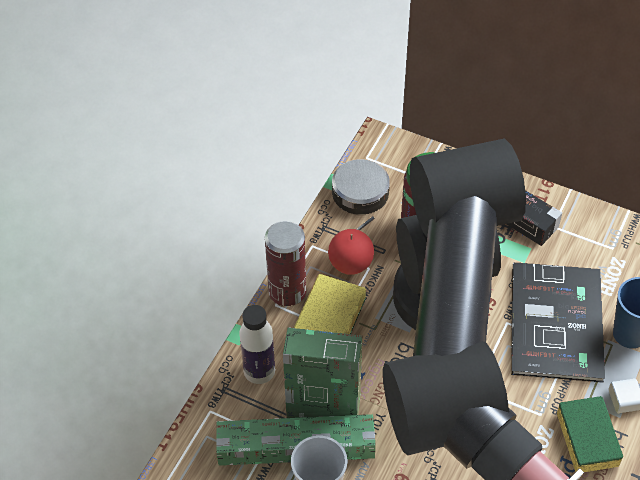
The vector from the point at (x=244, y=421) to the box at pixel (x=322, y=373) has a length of 0.14 metres.
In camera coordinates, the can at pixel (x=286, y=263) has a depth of 1.60 metres.
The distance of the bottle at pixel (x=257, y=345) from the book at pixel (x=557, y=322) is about 0.42 metres.
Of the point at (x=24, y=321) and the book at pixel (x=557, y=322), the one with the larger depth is the point at (x=24, y=321).
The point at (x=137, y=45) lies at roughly 2.99 metres from the camera.
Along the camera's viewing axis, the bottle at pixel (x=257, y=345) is 1.54 metres out.
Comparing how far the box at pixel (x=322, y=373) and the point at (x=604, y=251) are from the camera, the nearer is the box at pixel (x=322, y=373).
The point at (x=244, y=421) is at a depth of 1.54 metres.
